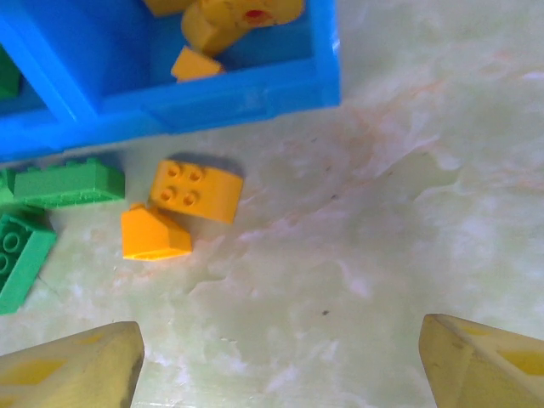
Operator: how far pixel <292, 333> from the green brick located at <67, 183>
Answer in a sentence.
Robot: It comes to 17.6 centimetres.
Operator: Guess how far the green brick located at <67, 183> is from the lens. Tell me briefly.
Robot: 21.8 centimetres from the camera.
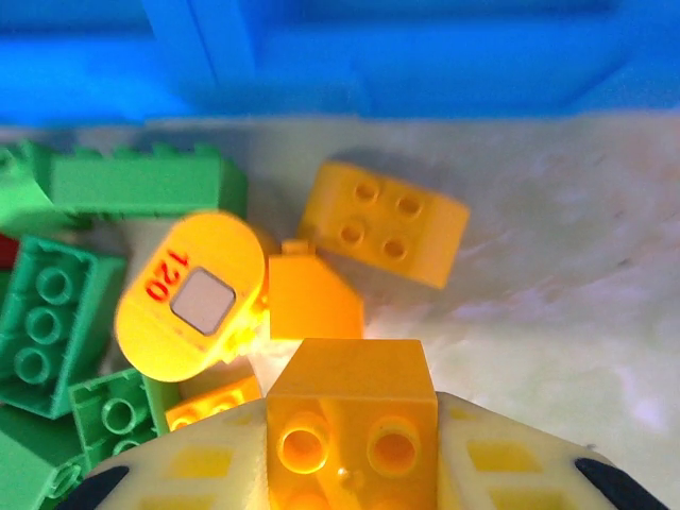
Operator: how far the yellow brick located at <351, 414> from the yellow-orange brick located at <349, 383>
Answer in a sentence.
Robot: It comes to 0.8 centimetres.
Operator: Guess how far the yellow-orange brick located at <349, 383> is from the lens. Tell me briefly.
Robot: 8.4 centimetres from the camera.
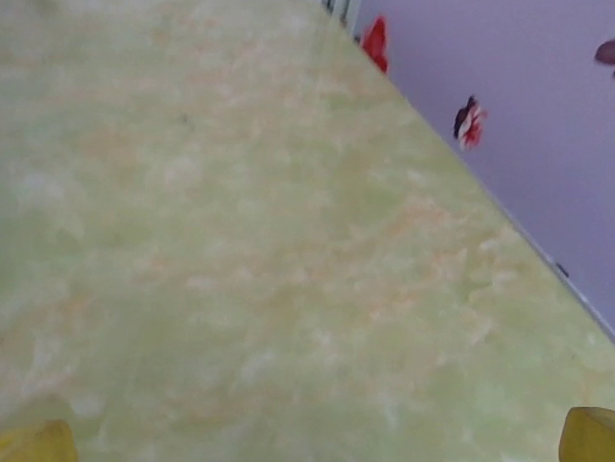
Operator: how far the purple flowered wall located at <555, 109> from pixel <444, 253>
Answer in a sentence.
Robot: It comes to 16.0 centimetres.
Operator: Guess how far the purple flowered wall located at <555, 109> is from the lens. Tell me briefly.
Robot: 36.1 centimetres from the camera.
